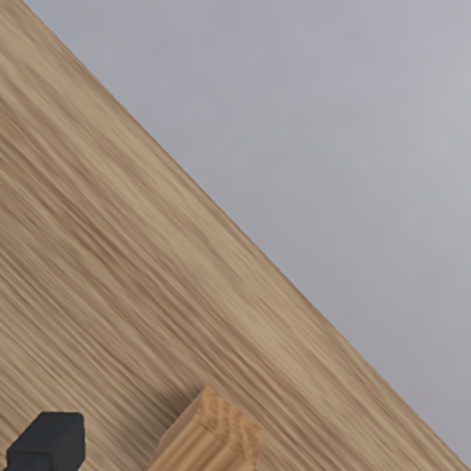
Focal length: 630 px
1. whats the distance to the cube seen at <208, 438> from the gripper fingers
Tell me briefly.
Something like 5.4 inches.
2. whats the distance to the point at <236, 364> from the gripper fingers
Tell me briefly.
Something like 6.2 inches.
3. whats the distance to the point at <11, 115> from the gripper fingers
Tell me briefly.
Something like 8.1 inches.
